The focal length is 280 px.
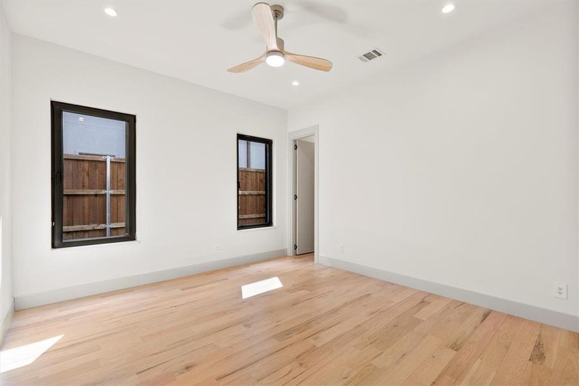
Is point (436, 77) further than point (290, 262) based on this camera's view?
No

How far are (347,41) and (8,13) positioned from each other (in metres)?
3.20

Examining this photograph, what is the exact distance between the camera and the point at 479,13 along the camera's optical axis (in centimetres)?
252

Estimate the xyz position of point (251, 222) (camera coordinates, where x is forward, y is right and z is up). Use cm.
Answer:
(504, -69, -53)

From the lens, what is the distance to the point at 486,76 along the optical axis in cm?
283

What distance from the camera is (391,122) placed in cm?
365

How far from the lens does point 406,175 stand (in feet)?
11.5

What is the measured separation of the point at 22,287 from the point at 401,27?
465 cm

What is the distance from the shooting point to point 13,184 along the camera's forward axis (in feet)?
9.05

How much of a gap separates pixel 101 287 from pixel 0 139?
1.86 m

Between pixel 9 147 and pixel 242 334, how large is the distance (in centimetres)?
282

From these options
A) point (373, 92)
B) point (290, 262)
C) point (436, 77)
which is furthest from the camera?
point (290, 262)

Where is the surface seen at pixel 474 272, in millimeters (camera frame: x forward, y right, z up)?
(2916, 1959, -840)

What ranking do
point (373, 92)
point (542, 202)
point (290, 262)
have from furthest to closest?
point (290, 262), point (373, 92), point (542, 202)

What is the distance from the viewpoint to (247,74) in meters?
3.73

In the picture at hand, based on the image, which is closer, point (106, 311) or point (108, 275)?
point (106, 311)

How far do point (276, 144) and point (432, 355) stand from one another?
3945mm

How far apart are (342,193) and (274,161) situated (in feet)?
4.88

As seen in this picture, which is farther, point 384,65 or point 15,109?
point 384,65

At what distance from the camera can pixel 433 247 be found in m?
3.25

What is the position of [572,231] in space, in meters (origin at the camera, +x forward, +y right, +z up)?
(2.36, 2.43, -0.33)

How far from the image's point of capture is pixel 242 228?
469 cm

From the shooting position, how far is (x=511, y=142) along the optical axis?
8.76 ft
